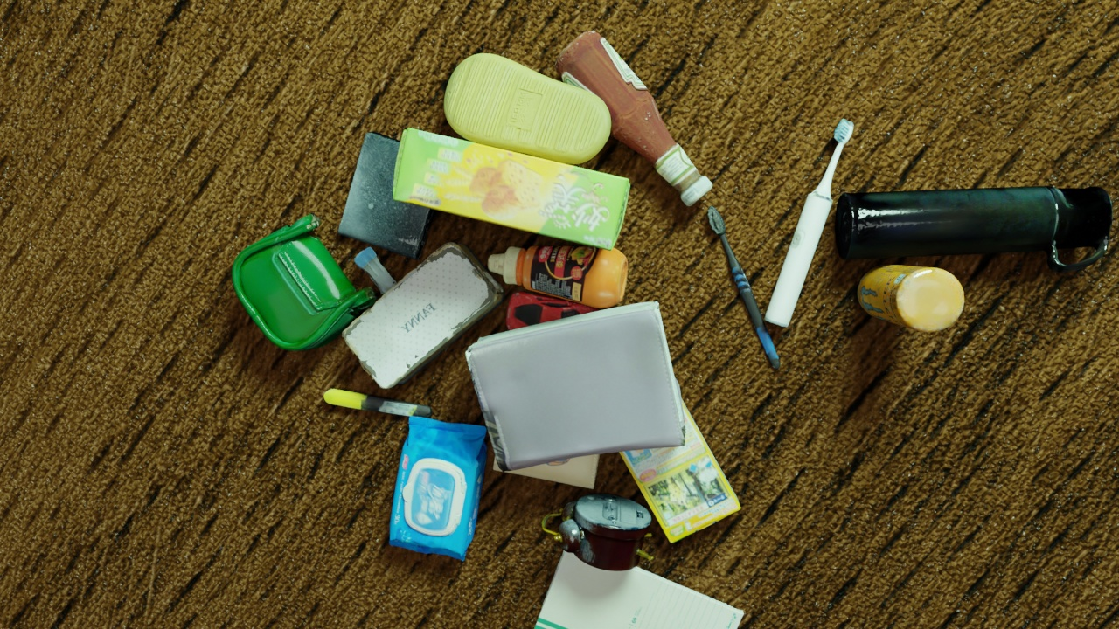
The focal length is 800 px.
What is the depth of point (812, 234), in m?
0.822
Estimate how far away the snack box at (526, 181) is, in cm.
79.0
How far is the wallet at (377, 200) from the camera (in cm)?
88.4
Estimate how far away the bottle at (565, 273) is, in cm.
85.5
